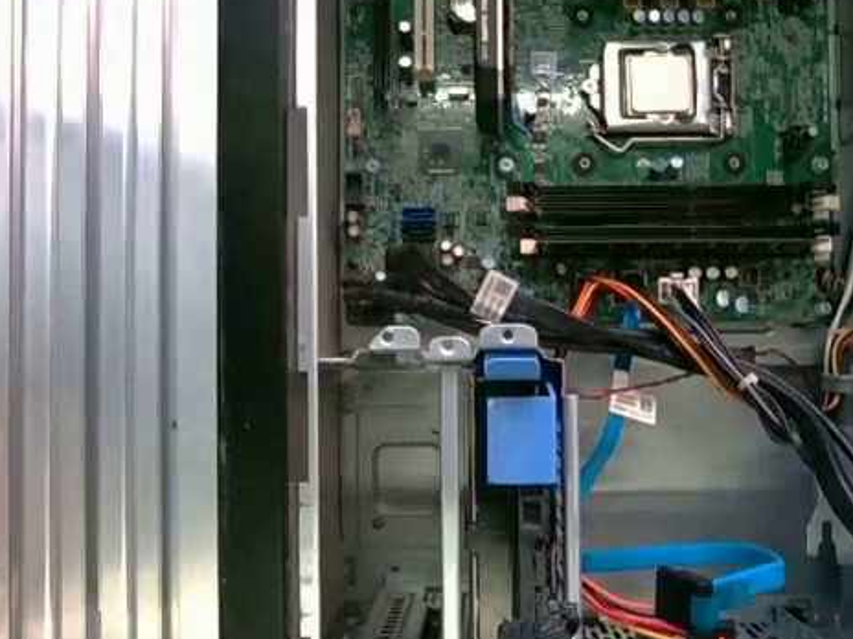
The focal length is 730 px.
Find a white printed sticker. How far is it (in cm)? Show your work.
Location: (497, 289)
Opposite edges: (483, 318), (504, 276)
Apparent span = sqrt((504 - 483)^2 + (318 - 276)^2) = 47 px
Actual span ≈ 2.0 cm
Distance = focal length * actual span / apparent span = 730 * 2.0 / 47 = 31.1 cm
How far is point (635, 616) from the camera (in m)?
0.262
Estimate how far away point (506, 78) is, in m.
0.302
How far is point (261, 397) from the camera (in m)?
0.202
